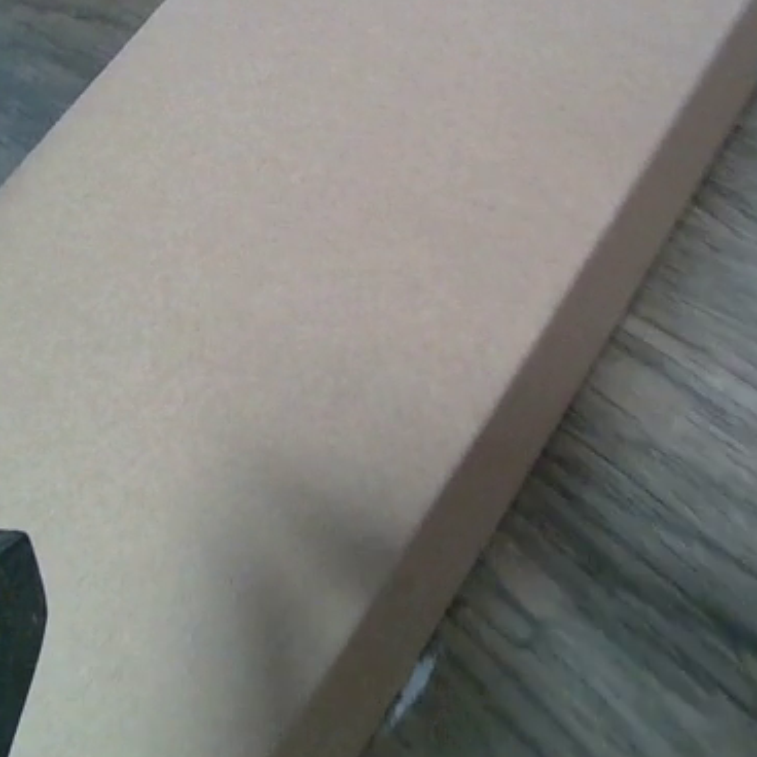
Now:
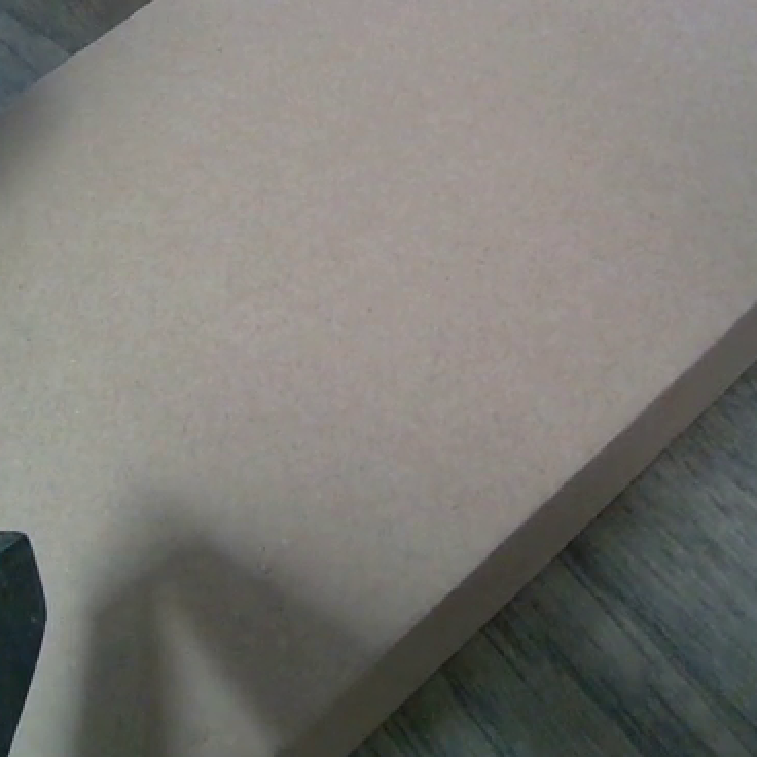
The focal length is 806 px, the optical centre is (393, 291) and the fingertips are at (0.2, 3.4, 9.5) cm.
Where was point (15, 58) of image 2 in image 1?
[32, 32]
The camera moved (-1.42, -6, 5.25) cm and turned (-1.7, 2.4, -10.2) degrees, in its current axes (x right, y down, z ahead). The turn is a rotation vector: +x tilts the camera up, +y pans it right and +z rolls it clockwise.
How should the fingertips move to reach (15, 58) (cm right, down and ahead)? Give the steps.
Match in image 1: (32, 32)
Lens distortion: small
With the camera's turn undone = (32, 32) rotated by (1.7, -2.4, 10.2) degrees = (42, -65)
Parallax in y = -65 − 58 = -123 px
Pixels from centre = -65 − 291 = -356 px
Depth = (focal length × move down − pixels from centre × move ahead) / parallax = (806 × (-6) − (-356) × 5.25) / (-123) = (-4836 − (-1869)) / (-123) = -2967 / (-123) = 24.1 cm
Right of the camera ≈ -11.4 cm
Down from the camera ≈ -7.1 cm
Offset = (right, down, depth) − fingertips = (-11.4, -7.1, 24.1) − (0.2, 3.4, 9.5) = (-11.6, -10.5, 14.6) cm
Is that point where the fingertips would close? no
